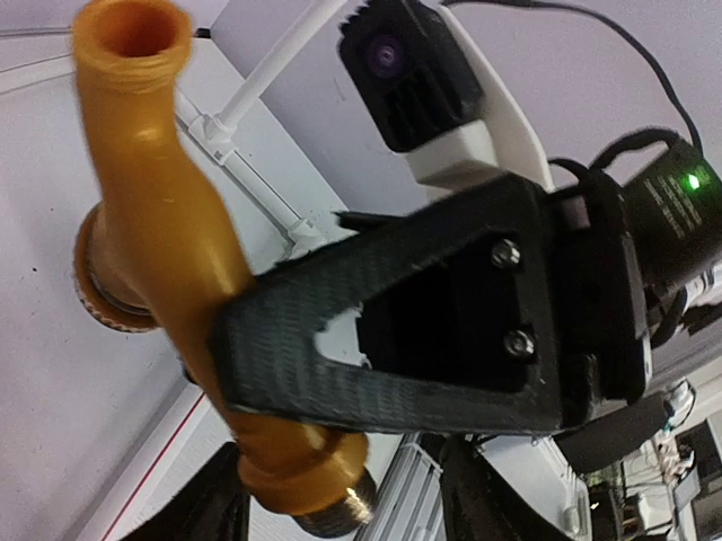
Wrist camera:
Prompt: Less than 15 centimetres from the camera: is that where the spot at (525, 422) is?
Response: yep

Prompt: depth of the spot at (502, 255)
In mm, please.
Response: 86 millimetres

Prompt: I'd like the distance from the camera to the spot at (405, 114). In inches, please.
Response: 5.0 inches

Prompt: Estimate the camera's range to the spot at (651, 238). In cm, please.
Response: 12.2 centimetres

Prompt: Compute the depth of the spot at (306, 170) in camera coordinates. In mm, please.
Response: 607 millimetres

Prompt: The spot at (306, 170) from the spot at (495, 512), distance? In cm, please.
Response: 58.5 centimetres

